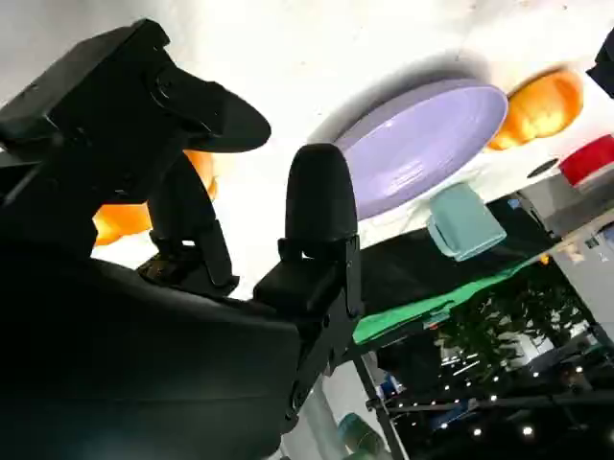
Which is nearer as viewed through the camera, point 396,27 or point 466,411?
point 396,27

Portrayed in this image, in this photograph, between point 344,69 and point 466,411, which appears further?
point 466,411

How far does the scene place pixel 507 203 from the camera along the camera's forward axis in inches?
45.72

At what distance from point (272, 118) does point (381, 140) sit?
11.6cm

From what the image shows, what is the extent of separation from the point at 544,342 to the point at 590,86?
14.677 ft

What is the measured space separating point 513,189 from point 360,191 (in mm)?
468

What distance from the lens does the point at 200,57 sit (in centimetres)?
18.4

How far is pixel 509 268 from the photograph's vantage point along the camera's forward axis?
108.9cm

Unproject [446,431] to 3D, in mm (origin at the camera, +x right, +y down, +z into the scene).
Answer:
(1707, 2435, 4566)

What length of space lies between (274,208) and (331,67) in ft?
0.530

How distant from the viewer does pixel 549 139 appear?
1.742ft

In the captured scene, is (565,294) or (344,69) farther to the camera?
(565,294)

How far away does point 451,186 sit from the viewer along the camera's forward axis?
538 mm

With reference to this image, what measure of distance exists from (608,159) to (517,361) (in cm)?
422.9

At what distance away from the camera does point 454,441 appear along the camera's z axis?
4.502m

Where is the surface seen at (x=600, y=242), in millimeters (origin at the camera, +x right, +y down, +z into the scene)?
(1649, 52, 2094)

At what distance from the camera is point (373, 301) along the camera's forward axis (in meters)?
0.957

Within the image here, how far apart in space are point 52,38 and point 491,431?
5.402 metres

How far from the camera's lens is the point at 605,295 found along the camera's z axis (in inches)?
86.98

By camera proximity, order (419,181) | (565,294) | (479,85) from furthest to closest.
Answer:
(565,294) → (419,181) → (479,85)

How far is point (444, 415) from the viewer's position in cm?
461.2

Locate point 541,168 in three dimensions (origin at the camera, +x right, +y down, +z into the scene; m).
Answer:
(0.417, -0.117, 0.663)

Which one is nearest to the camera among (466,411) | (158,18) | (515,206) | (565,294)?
(158,18)
